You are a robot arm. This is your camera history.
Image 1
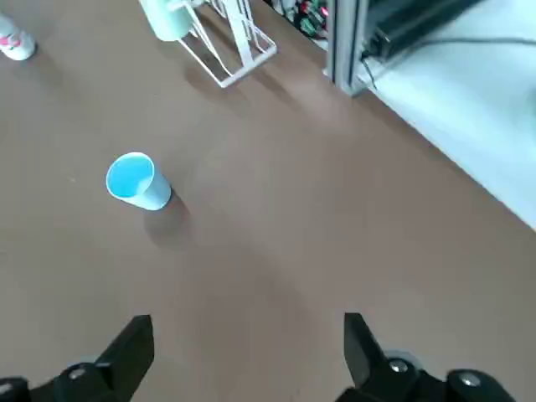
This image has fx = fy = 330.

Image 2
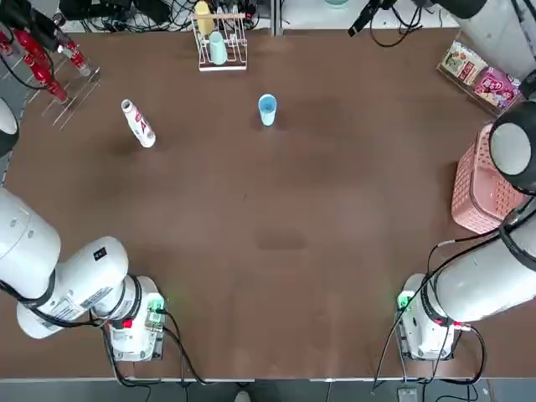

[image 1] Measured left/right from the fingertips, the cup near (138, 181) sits 20.8 cm to the left.
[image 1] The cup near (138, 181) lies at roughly 53.2 cm from the camera.
